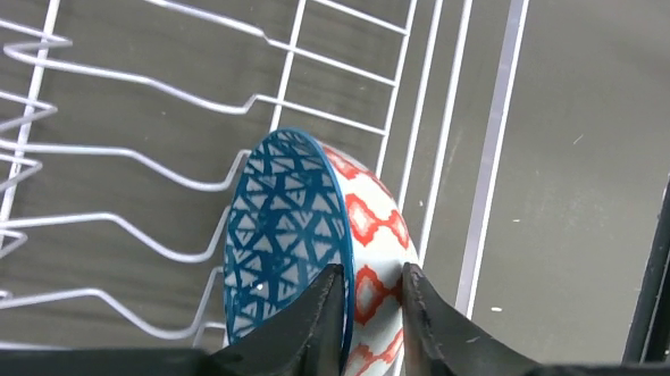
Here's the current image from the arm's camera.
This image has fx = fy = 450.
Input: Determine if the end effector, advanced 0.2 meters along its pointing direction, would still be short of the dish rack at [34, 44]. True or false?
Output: false
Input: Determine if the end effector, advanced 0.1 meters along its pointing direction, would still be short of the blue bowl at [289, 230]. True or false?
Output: false
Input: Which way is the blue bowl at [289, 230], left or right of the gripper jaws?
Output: left
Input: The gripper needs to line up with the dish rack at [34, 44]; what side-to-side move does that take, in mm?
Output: 163 millimeters to the left
